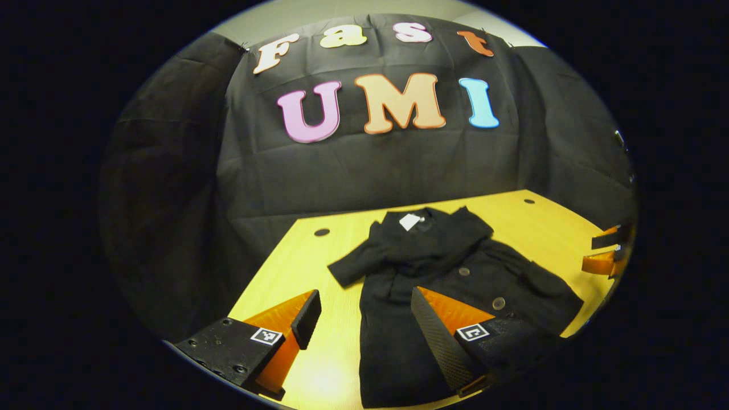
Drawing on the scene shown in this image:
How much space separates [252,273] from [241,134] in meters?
0.78

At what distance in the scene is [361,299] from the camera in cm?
24.7

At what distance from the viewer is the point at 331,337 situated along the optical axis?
18.5 centimetres

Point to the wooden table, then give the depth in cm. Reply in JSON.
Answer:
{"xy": [296, 256], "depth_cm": 39.1}

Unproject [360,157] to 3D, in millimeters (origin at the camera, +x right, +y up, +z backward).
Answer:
(-16, 217, -665)

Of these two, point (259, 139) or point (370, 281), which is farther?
point (259, 139)

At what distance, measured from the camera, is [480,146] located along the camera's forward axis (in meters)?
0.60

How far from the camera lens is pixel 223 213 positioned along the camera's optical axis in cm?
66.5

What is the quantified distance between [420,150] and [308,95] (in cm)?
52.8

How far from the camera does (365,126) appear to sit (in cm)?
61.8

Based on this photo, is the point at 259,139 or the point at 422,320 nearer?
the point at 422,320

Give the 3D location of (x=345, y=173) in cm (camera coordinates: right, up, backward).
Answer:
(-7.6, 14.9, -69.1)

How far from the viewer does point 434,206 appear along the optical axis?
0.59m

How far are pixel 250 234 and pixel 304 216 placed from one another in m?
0.33

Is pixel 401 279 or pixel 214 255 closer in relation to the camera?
pixel 401 279

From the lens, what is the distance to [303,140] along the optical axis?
65.9cm

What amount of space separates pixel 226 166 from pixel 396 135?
0.79 metres

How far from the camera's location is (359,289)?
0.28 meters

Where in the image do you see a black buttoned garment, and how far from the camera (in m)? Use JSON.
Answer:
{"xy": [433, 273], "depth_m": 0.271}

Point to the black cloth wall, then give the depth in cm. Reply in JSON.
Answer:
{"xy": [370, 165], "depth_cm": 67.5}
